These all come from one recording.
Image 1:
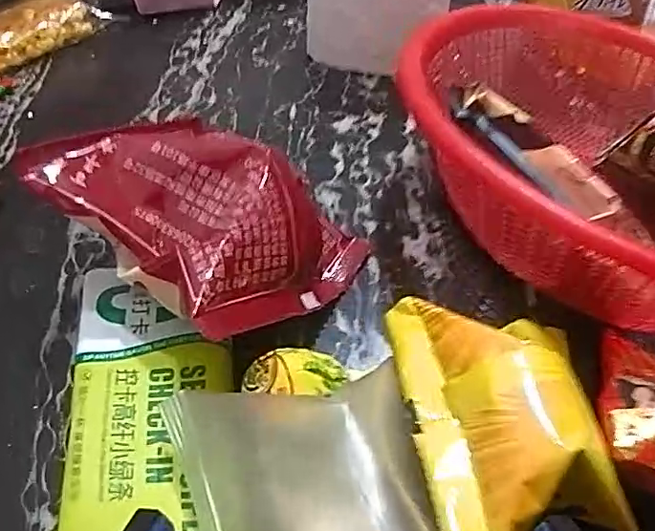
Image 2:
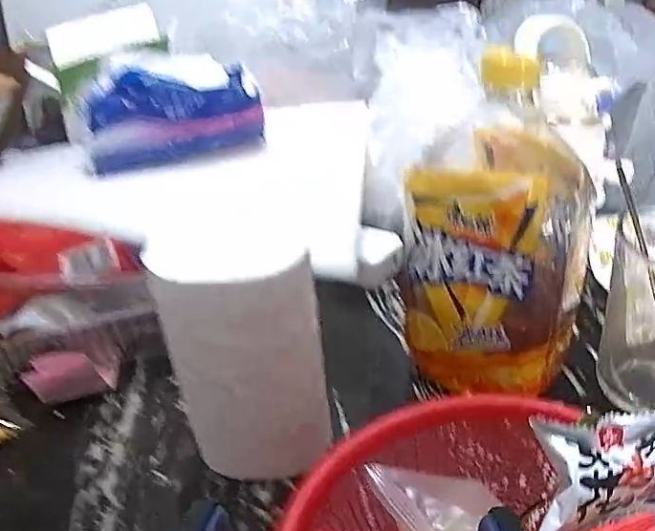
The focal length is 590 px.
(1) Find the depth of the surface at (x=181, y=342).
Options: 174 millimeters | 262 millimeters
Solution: 262 millimeters
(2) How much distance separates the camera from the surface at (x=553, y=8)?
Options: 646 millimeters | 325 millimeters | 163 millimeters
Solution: 646 millimeters
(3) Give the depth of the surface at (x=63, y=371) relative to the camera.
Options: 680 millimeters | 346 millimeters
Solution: 346 millimeters
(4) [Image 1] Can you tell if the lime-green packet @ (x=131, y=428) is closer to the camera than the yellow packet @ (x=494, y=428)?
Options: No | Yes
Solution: No
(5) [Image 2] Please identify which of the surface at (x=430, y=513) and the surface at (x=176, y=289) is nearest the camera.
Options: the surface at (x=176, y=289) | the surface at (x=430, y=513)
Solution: the surface at (x=430, y=513)
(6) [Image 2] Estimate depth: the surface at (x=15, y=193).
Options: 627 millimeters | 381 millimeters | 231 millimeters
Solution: 381 millimeters
